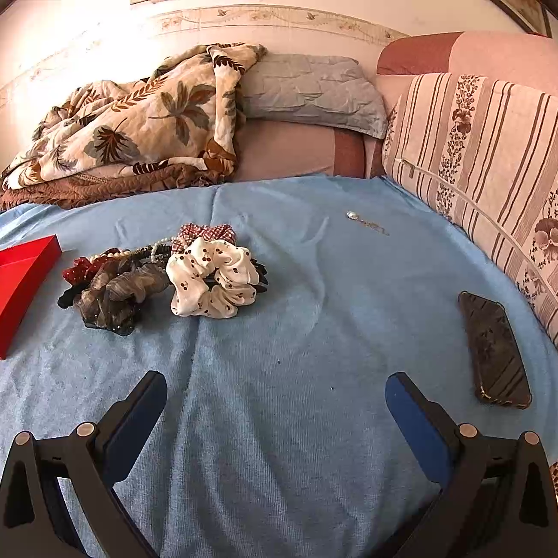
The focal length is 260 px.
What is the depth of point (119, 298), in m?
0.204
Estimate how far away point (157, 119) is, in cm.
43.2
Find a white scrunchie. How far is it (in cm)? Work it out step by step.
Position in the image: (237, 276)
Opposite edges: (210, 317), (214, 240)
Apparent size = √((214 − 210)² + (317 − 240)²) = 77 px
Actual size ≈ 7.2 cm
Depth = focal length × actual size ÷ apparent size = 260 × 7.2 ÷ 77 = 24.3 cm
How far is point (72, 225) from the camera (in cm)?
41.2
